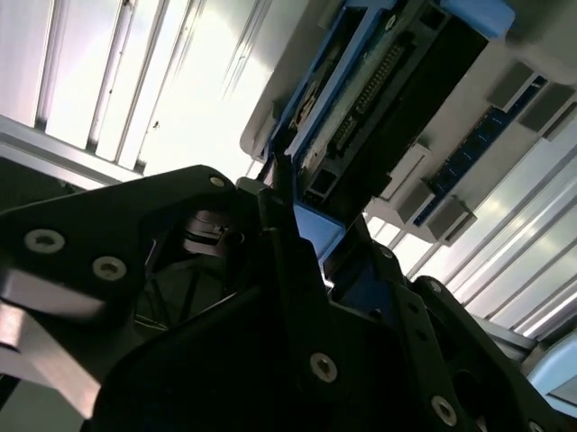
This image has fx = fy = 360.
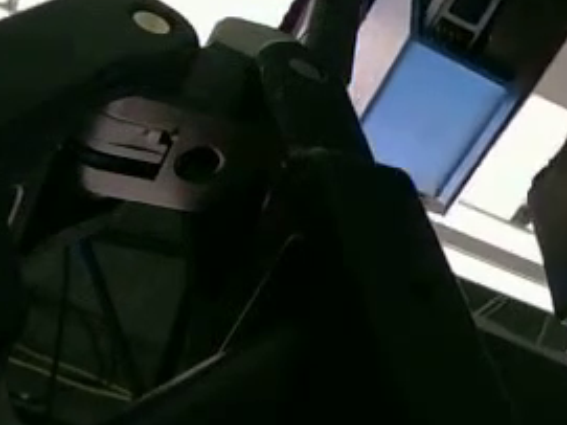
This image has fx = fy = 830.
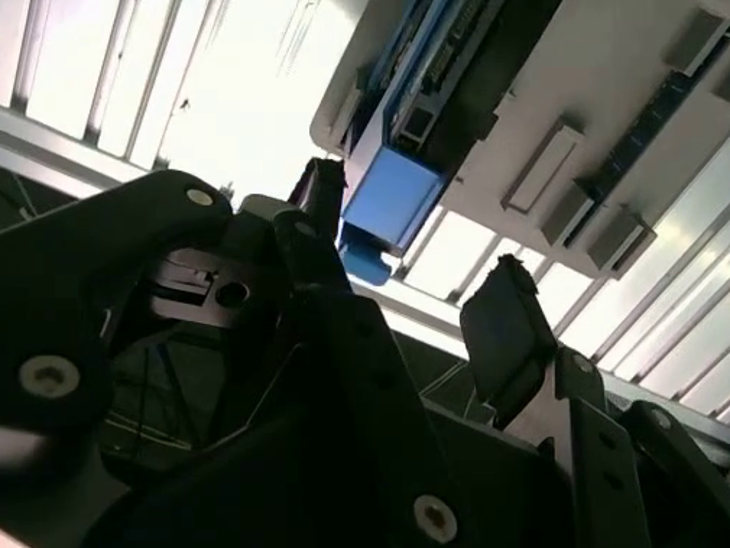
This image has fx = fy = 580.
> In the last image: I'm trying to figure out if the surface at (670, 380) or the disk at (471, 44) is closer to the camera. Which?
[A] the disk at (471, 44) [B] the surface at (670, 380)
A
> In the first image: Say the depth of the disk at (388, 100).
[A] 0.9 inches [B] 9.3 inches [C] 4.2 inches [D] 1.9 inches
C
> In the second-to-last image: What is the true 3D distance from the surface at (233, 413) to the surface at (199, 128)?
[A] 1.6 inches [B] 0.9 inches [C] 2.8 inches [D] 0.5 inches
A
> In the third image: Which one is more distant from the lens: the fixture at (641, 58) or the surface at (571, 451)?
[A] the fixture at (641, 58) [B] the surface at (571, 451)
A
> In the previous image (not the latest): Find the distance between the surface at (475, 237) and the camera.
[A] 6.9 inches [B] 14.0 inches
B
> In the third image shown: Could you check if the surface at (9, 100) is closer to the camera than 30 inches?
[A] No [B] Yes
B
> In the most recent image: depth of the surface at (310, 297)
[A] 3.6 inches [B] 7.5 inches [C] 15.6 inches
A
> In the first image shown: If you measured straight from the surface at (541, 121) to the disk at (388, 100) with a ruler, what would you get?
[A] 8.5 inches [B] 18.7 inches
A
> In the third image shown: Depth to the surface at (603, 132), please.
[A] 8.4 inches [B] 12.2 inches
B
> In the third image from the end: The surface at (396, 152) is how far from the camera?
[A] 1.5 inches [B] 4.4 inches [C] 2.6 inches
B
